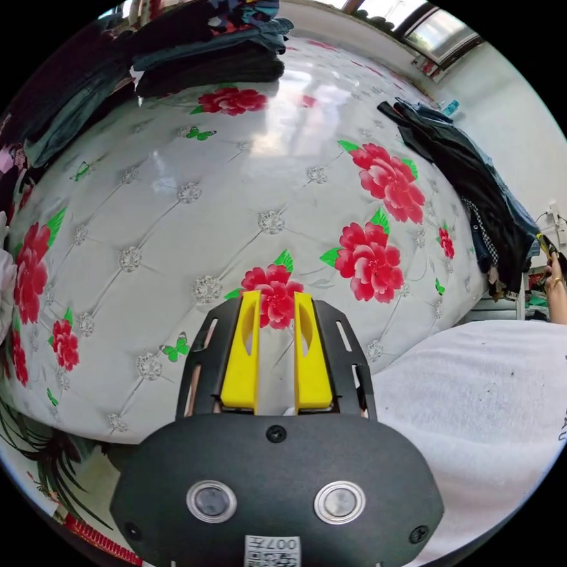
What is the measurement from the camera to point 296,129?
290mm

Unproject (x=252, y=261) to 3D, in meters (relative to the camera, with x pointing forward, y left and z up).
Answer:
(0.234, 0.040, 0.029)

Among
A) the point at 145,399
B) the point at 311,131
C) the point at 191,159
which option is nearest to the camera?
the point at 145,399

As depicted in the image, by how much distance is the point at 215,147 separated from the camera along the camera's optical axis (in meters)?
0.246

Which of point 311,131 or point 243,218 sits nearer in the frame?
point 243,218

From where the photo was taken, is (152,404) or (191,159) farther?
(191,159)

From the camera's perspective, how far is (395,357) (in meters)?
0.256

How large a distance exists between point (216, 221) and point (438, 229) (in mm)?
497

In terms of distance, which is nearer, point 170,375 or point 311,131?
point 170,375

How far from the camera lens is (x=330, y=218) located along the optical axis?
27.0 cm

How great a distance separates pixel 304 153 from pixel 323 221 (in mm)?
144

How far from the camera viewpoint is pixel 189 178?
229 mm

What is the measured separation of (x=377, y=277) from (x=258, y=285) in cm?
19.1

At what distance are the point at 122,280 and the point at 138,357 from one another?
0.106 metres

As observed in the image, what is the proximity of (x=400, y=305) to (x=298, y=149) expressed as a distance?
12.99 inches

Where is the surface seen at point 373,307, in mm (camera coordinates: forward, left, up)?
(262, -140, -35)

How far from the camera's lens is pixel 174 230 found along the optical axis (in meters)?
0.215

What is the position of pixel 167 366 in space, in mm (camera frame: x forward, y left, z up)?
(185, 147, -102)

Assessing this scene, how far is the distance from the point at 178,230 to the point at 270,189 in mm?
147

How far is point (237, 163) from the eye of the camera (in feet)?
0.819

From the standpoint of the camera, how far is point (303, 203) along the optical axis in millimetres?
263

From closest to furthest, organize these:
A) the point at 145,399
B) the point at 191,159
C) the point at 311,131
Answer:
1. the point at 145,399
2. the point at 191,159
3. the point at 311,131

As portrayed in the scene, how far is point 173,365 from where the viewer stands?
188mm
